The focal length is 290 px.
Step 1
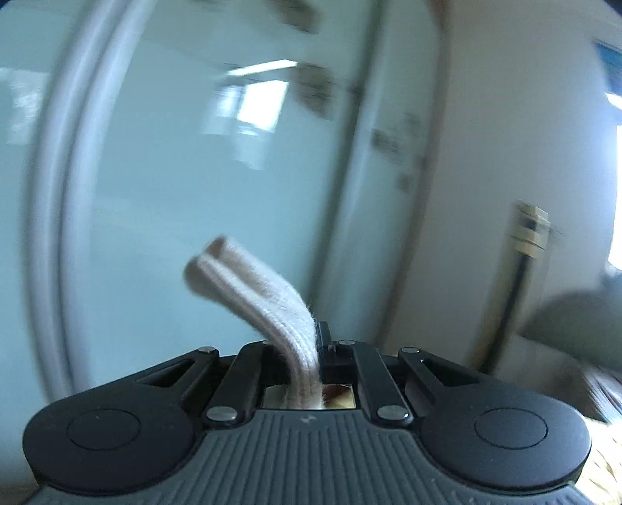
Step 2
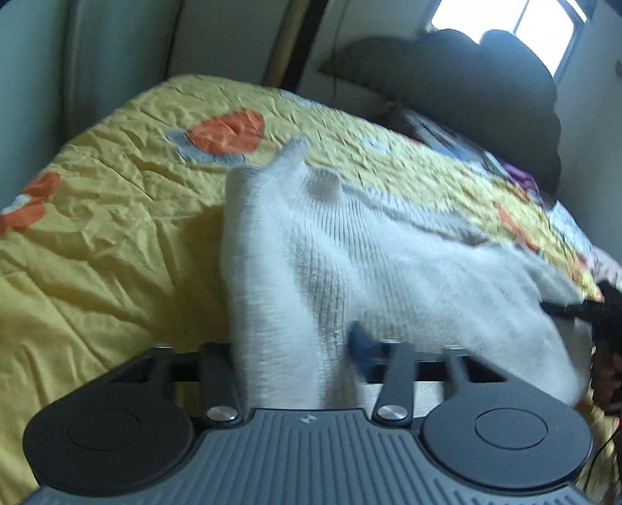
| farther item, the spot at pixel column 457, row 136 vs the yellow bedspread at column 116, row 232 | spot at pixel column 457, row 136 |
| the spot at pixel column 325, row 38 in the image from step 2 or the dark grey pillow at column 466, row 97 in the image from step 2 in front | spot at pixel column 325, row 38 in the image from step 2 |
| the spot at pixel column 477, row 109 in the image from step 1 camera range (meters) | 1.258 |
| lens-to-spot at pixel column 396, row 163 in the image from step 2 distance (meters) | 0.483 |
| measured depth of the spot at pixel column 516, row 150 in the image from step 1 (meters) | 1.164 |
